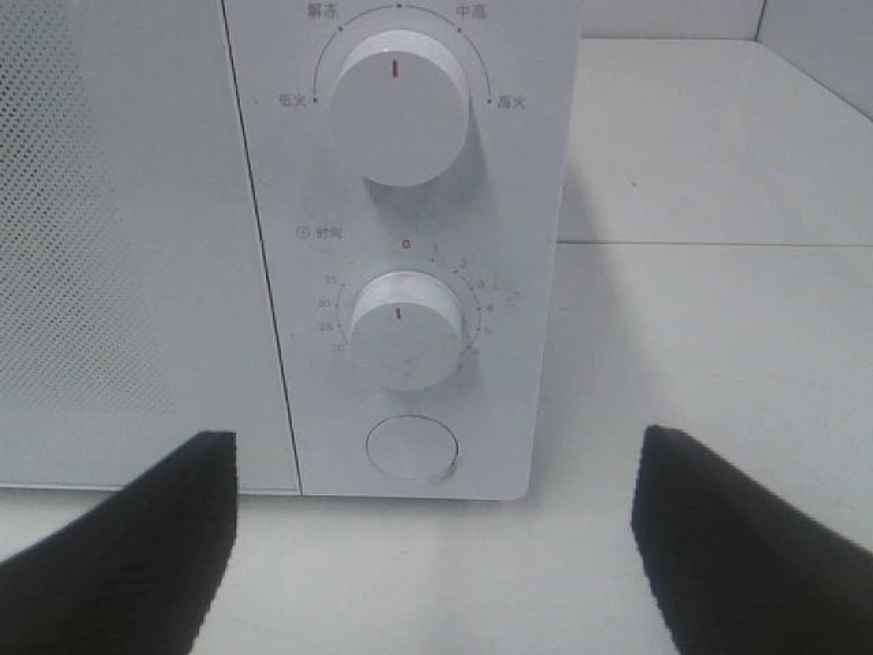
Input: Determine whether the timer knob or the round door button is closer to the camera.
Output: That would be the timer knob.
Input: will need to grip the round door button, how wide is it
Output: That'd be about 3.5 cm.
